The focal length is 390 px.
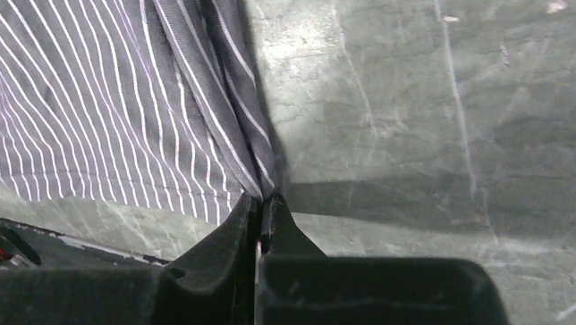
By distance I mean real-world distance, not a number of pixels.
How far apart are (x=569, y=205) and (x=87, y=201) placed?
24.6 centimetres

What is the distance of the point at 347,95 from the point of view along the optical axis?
0.343 ft

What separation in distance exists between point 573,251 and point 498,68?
6.1 cm

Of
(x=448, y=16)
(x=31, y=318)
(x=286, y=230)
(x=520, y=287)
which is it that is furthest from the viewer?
(x=520, y=287)

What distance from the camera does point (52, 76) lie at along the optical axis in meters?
0.154

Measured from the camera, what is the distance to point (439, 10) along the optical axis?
0.262 feet

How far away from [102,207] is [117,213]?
0.013 metres

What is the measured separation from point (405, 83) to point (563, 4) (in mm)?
34

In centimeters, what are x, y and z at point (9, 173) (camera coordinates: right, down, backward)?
(-17.3, 0.7, -23.6)

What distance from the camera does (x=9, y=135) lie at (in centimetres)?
21.0

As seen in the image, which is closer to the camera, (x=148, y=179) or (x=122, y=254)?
(x=148, y=179)

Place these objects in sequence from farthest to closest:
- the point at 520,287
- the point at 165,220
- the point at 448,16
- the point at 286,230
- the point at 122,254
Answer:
the point at 122,254 → the point at 165,220 → the point at 520,287 → the point at 286,230 → the point at 448,16

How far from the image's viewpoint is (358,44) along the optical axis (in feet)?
0.305

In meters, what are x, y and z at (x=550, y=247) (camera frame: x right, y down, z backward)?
(0.074, 0.024, -0.110)

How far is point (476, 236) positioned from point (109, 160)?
0.511ft

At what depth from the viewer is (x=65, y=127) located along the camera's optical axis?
0.178 m

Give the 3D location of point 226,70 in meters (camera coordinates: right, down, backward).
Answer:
(-0.018, -0.028, -0.114)

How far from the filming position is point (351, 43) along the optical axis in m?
0.094

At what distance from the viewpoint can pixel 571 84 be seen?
0.079 meters

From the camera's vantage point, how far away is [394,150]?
110mm

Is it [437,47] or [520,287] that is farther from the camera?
[520,287]

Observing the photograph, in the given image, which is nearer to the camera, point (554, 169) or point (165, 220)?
point (554, 169)

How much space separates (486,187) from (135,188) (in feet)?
0.500
